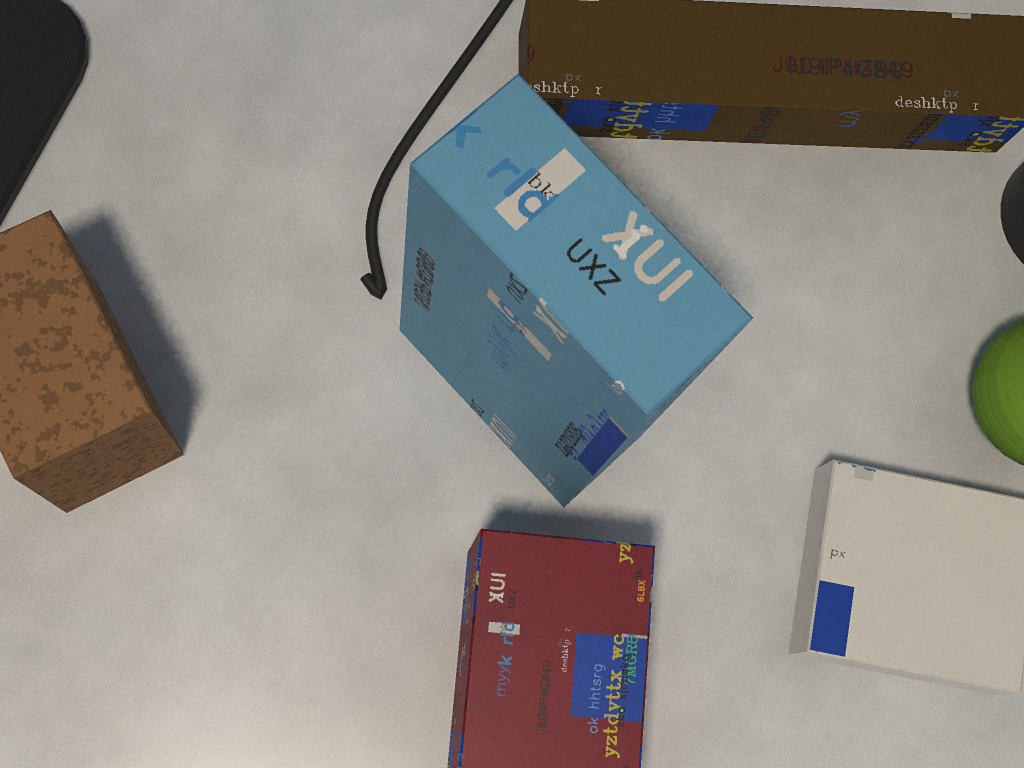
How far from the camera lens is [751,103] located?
56.4 centimetres

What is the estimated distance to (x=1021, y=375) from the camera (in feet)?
1.772

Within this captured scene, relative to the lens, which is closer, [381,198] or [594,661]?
[594,661]

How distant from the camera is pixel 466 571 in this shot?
0.547 m

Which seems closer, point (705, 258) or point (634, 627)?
point (634, 627)

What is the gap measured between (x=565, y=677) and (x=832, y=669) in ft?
0.437

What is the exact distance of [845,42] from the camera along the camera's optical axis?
0.573 m

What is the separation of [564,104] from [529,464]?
0.138 m

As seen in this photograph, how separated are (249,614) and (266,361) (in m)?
0.096

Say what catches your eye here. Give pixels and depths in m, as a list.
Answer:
- box (69,376): 0.472 m

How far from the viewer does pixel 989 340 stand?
59.3 cm

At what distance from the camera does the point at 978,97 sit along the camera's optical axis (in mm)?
573

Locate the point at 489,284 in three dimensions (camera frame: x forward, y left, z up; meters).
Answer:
(0.421, 0.006, 0.028)

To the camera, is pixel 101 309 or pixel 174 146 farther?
pixel 174 146

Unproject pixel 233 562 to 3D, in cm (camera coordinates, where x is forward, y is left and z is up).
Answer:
(54.6, 10.3, -6.6)

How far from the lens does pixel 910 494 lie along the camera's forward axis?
0.549m

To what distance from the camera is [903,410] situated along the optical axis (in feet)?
1.912

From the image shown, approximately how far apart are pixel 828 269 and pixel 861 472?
0.091 meters
